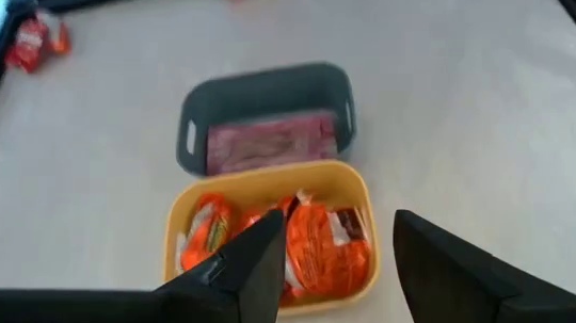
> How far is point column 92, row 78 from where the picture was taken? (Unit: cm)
About 46.1 cm
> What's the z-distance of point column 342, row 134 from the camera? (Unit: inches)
About 13.0 in
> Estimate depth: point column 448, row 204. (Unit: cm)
About 29.5 cm
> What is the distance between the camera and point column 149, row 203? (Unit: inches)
About 13.8 in
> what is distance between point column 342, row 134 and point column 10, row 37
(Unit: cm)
About 53.7 cm
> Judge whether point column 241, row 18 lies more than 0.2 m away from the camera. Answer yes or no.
Yes
